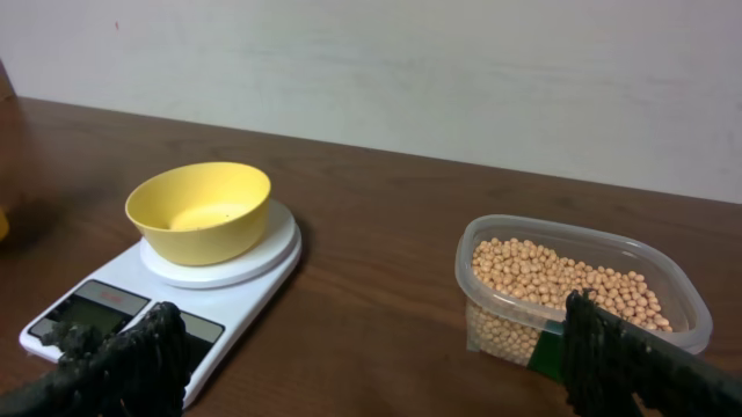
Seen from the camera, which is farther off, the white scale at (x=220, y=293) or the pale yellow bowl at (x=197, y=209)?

the pale yellow bowl

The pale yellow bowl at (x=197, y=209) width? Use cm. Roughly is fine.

11 centimetres

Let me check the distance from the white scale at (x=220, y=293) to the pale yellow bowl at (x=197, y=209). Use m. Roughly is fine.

0.10 metres

